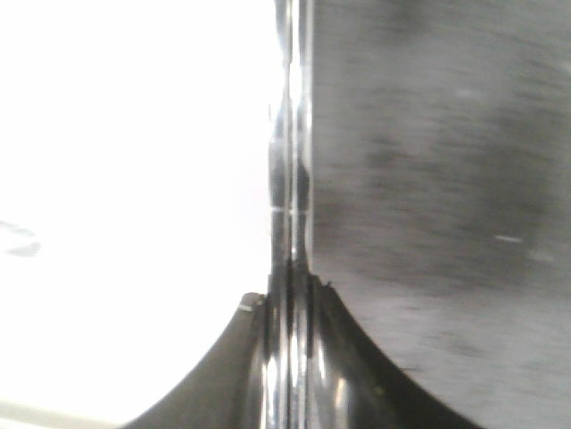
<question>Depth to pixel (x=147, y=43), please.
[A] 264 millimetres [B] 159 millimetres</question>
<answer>[B]</answer>
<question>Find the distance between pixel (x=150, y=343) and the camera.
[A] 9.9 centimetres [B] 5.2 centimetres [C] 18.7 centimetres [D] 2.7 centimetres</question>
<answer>[C]</answer>
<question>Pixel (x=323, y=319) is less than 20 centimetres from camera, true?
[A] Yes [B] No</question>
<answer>[A]</answer>
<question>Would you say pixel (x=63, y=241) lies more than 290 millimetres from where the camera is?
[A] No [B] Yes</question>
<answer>[A]</answer>
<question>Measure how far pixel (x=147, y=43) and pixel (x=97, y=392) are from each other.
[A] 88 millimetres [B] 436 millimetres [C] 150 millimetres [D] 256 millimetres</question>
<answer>[C]</answer>
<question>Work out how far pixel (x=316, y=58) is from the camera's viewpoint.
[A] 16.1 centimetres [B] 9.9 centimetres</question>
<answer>[A]</answer>
